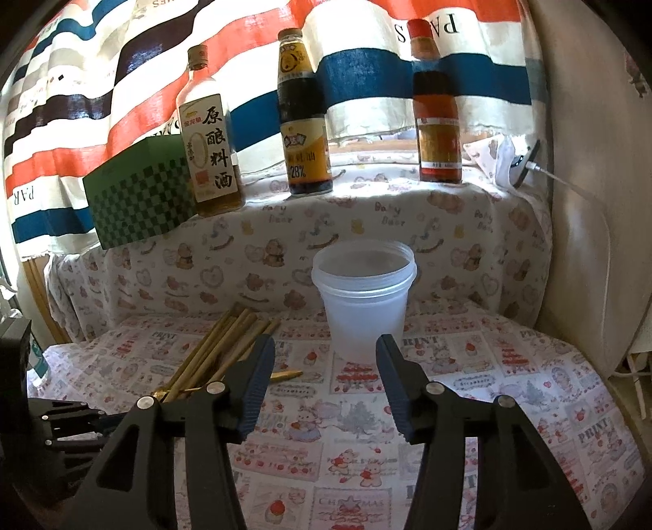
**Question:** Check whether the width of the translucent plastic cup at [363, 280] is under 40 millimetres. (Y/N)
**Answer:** N.

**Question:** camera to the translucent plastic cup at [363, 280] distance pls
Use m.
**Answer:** 0.191 metres.

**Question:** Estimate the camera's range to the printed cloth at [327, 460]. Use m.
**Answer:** 0.151 metres.

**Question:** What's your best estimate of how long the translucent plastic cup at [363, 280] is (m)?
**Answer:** 0.129 metres.

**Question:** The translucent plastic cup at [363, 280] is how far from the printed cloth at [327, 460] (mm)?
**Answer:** 144 millimetres.

